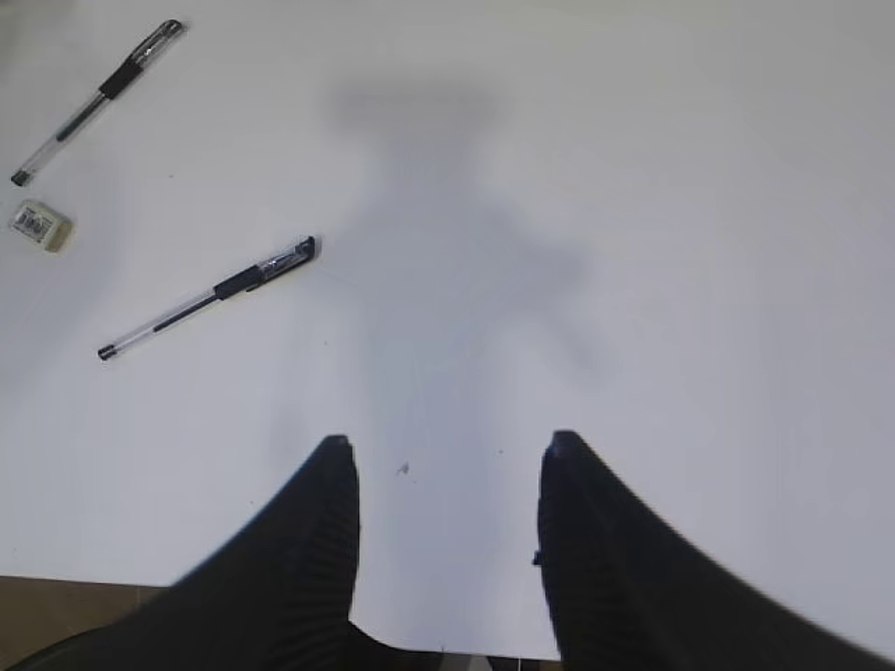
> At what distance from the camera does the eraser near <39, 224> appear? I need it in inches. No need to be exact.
I'd say 17 inches.
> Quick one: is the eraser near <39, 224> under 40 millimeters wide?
Yes.
